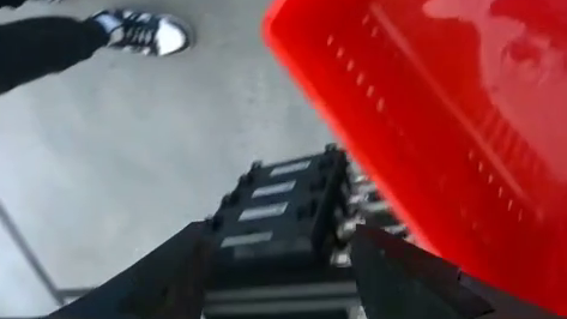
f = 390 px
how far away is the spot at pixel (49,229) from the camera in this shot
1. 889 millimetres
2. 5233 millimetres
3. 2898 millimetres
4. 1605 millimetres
4
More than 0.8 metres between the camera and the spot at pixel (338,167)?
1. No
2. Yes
1
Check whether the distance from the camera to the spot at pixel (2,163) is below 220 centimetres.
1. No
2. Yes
2
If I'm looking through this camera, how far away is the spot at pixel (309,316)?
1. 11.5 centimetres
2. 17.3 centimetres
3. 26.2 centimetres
3
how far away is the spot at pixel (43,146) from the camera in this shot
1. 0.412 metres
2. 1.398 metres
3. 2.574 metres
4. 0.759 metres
2
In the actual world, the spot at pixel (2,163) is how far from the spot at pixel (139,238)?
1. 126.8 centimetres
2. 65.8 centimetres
2
